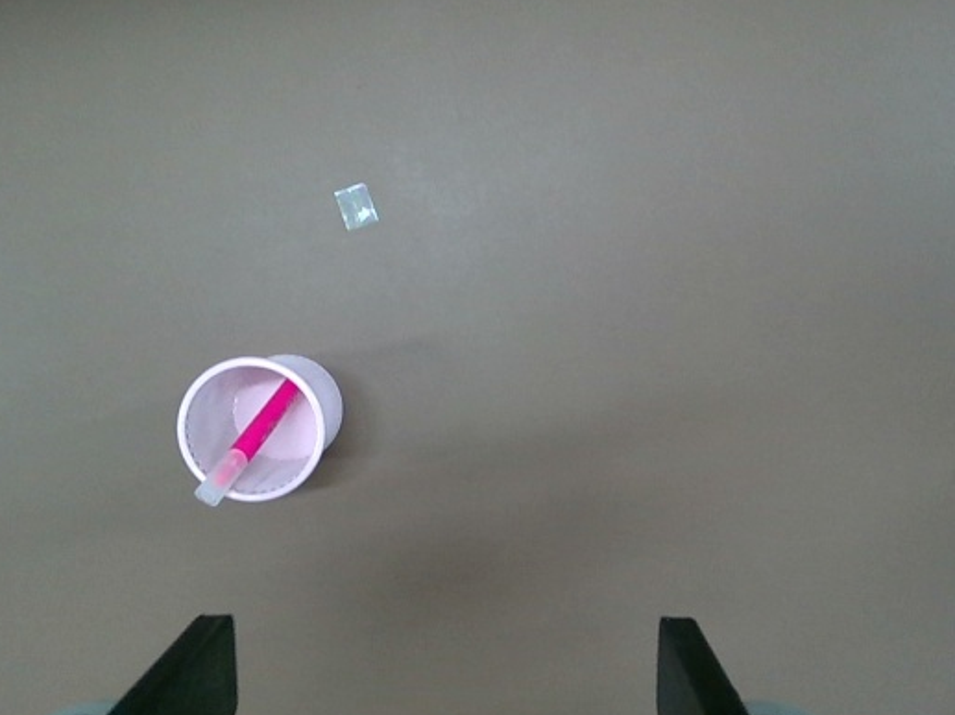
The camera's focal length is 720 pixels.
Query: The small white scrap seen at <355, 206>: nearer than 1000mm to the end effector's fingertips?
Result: Yes.
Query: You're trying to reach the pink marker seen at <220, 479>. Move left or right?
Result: left
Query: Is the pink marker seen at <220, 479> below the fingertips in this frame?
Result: No.
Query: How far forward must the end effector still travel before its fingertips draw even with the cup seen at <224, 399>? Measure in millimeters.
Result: 330
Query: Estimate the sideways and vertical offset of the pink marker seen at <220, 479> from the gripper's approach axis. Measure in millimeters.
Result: 157 left / 32 down
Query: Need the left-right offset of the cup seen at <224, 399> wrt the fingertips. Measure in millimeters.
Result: 177 left
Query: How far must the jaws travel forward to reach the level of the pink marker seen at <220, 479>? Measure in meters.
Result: 0.267
